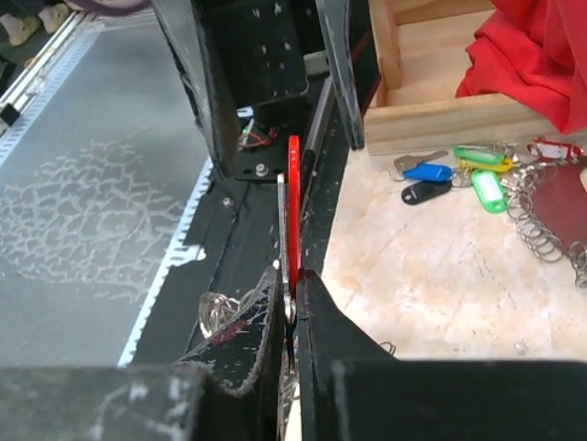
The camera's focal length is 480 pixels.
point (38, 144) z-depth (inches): 27.0
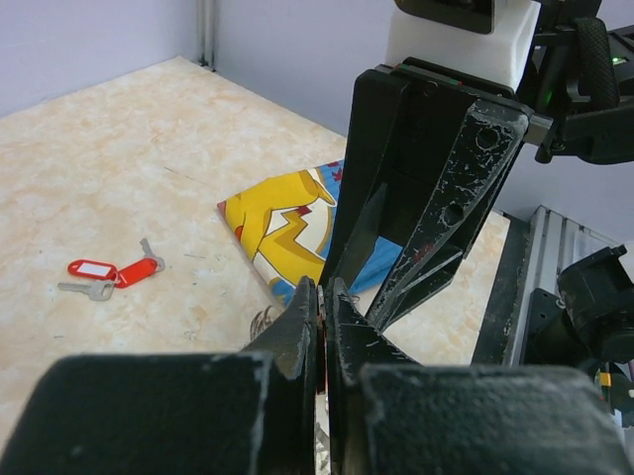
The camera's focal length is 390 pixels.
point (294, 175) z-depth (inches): 20.8
